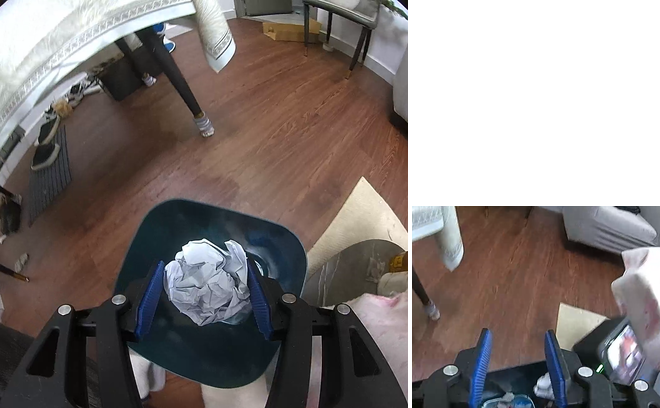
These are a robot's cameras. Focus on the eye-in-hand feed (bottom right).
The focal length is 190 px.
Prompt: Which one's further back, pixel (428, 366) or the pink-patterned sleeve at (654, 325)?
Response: pixel (428, 366)

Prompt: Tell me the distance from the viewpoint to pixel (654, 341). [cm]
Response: 23.3

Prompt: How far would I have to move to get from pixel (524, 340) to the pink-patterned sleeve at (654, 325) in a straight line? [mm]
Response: 559

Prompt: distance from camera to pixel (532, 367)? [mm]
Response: 419

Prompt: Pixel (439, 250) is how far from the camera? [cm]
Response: 45.1

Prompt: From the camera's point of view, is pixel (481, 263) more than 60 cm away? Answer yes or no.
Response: yes

